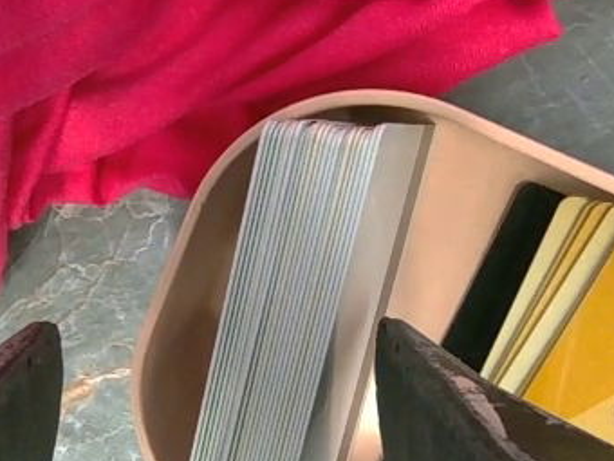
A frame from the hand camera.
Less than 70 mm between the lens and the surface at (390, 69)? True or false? false
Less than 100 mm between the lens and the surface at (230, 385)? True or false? false
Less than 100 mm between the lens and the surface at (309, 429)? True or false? false
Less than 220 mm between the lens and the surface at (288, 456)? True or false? true
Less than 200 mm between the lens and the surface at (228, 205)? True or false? true
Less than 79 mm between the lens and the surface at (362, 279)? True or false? false
